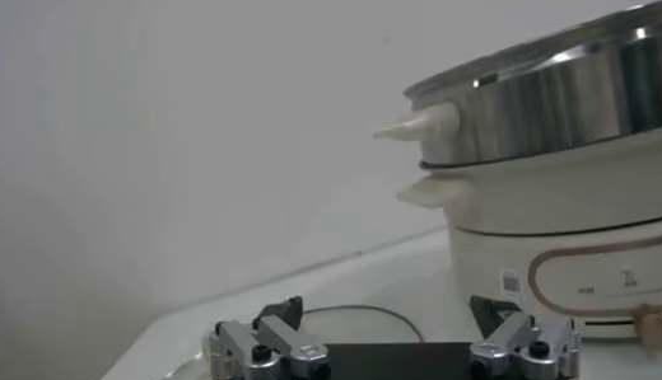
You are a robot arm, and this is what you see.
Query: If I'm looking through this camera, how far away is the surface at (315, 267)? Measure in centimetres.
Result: 70.9 cm
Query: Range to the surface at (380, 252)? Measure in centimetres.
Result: 68.2 cm
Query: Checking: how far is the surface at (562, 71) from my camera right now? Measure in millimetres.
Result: 247 mm
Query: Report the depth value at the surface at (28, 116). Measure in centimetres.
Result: 65.7 cm
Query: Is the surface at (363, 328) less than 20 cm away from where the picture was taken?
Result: nope
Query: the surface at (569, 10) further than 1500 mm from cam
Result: nope
